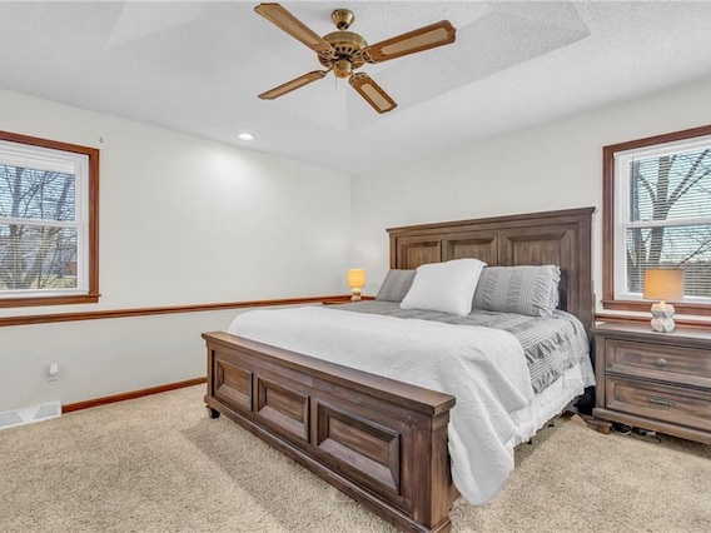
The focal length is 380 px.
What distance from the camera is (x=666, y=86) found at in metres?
2.79

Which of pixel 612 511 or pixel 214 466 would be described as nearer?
pixel 612 511

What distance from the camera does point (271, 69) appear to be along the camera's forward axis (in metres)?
2.54

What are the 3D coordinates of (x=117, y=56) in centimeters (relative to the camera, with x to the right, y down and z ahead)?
(-148, -130, 233)

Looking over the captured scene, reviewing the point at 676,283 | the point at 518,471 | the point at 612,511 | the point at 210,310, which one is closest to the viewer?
the point at 612,511

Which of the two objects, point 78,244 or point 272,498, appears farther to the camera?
point 78,244

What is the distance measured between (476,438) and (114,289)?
121 inches

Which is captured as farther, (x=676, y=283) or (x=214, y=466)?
(x=676, y=283)

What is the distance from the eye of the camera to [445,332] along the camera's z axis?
2020 millimetres

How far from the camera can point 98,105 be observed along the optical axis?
2.99 meters

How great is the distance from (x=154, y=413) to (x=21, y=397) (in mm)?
947

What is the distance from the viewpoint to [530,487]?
1.95m

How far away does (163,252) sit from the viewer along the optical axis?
3.48 m

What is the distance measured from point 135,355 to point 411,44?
126 inches

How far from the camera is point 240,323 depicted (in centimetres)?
275

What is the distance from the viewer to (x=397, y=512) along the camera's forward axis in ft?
5.18

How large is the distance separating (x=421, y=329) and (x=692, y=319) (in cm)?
202

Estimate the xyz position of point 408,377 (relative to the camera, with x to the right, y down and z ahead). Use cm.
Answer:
(23, 49, 170)

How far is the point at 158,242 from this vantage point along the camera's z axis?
345cm

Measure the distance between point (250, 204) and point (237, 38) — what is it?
2080 mm

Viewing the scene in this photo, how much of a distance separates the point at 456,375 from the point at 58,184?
3.34 m

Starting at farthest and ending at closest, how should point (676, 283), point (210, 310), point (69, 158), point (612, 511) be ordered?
1. point (210, 310)
2. point (69, 158)
3. point (676, 283)
4. point (612, 511)

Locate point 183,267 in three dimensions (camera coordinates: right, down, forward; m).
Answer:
(-1.65, 0.01, 3.61)
